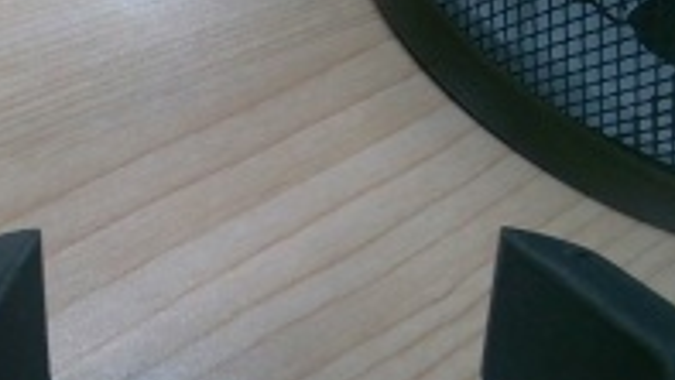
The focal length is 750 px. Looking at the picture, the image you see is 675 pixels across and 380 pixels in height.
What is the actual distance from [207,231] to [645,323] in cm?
9.3

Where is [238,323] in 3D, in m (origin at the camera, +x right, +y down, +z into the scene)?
(-0.020, 0.026, 0.144)

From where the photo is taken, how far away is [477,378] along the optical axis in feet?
0.49

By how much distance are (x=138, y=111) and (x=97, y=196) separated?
2.6 centimetres

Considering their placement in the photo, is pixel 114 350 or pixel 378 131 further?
pixel 378 131

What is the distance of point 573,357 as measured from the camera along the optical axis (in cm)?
8.8

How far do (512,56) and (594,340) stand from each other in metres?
0.11

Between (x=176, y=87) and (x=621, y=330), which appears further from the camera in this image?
(x=176, y=87)

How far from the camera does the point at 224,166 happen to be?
0.17m

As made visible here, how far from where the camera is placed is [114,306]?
0.453ft

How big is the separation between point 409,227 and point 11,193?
0.281 ft

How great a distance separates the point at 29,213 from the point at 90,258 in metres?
0.02

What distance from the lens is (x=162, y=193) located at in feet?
0.51

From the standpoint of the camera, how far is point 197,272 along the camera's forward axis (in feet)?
0.48

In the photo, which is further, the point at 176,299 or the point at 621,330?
the point at 176,299

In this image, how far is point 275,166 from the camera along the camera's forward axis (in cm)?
16.8

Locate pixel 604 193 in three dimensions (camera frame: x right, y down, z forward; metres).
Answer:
(0.060, 0.001, 0.186)

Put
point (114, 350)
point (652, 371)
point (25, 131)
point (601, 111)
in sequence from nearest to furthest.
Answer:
point (652, 371) < point (114, 350) < point (25, 131) < point (601, 111)

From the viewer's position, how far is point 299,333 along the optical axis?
0.15 m

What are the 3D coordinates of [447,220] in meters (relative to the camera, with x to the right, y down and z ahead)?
(0.023, 0.007, 0.172)

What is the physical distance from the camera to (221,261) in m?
0.15

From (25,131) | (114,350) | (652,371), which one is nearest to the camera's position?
(652,371)
